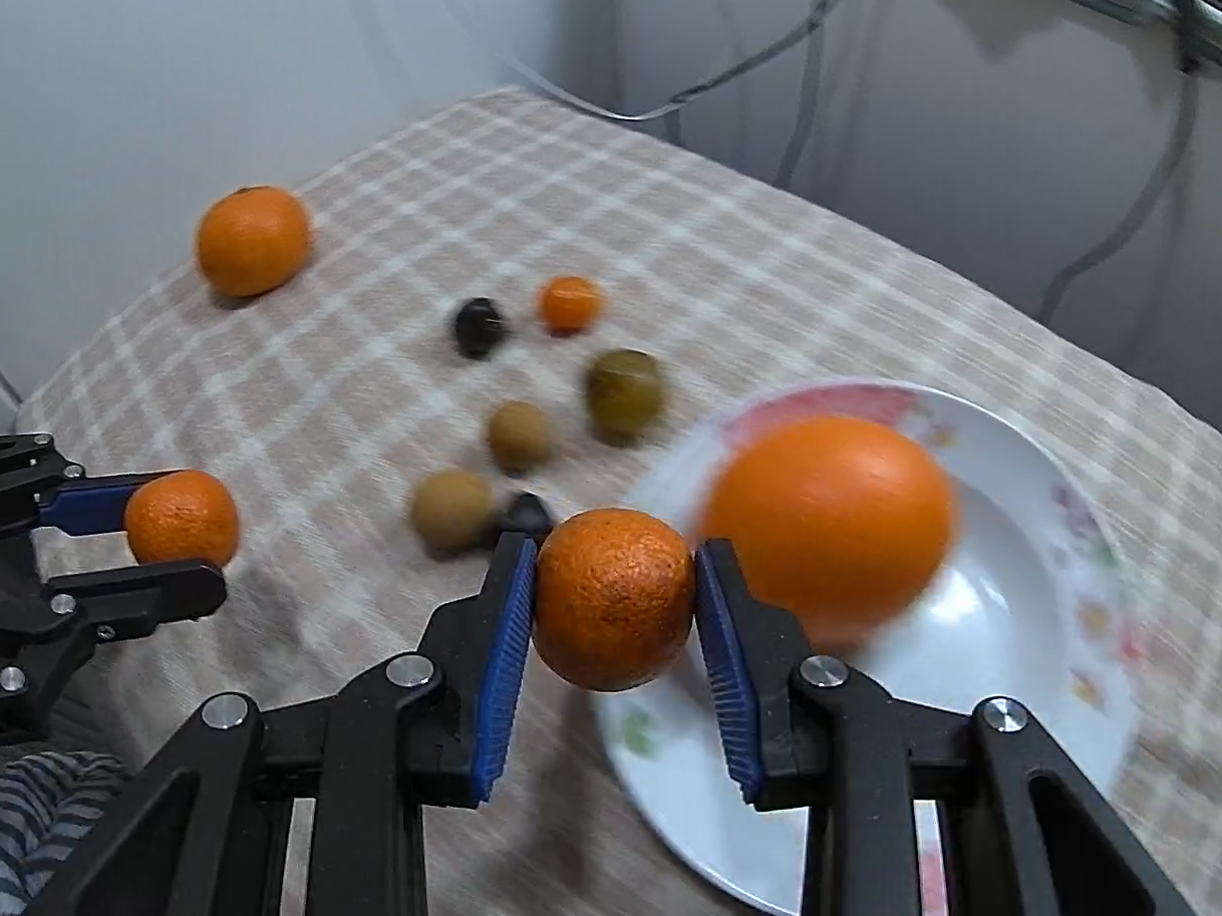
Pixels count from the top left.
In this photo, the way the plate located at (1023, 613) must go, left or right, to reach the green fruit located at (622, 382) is left.
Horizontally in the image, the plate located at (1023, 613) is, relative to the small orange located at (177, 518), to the right.
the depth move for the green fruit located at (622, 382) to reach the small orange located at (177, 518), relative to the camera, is closer
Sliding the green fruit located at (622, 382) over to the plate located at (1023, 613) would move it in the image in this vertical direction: down.
